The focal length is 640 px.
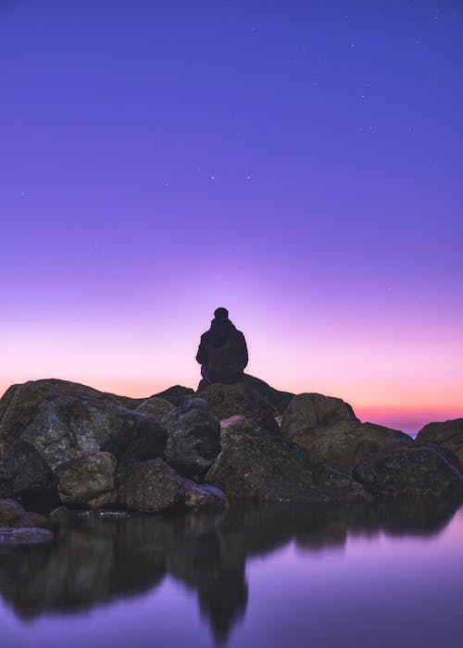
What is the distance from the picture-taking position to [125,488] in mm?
8641

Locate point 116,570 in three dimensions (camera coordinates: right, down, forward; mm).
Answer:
(-833, 1784, 4590)

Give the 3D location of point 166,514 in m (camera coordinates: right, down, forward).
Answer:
(-0.85, 2.48, 8.28)

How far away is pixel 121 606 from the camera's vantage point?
3578mm

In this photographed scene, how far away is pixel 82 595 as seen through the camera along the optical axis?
12.5ft

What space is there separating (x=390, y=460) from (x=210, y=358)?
297 inches

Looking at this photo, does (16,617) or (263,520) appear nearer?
(16,617)

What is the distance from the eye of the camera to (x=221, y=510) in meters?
8.73

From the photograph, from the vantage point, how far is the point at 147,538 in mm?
6234

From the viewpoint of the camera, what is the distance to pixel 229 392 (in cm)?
1411

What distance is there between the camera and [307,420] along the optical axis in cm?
1373

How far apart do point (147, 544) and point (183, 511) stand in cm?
281

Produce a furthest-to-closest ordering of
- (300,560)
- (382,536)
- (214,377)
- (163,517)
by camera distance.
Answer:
(214,377) > (163,517) > (382,536) > (300,560)

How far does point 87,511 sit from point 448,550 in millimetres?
4579

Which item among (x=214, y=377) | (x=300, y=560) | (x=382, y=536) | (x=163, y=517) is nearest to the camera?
(x=300, y=560)

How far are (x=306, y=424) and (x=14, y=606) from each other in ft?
34.5

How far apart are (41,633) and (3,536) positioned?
9.78 feet

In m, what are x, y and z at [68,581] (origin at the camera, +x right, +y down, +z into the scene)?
(-1.07, 1.70, 4.20)

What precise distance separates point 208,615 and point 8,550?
2579 millimetres

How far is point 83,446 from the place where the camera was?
9.08 m

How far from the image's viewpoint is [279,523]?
741 centimetres

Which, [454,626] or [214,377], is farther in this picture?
[214,377]

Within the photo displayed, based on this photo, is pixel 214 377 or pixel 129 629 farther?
pixel 214 377
